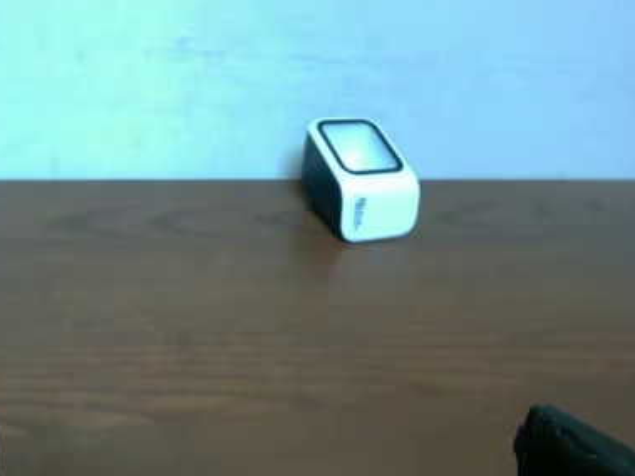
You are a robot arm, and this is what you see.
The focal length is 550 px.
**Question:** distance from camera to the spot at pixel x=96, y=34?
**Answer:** 51.1 cm

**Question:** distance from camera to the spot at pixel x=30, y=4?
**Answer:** 47.9 cm

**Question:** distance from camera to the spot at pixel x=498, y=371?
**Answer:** 40.9 cm

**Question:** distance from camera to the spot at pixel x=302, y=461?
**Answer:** 30.7 cm

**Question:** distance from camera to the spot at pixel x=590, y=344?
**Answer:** 45.6 cm

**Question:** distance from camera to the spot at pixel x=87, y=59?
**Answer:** 51.9 cm

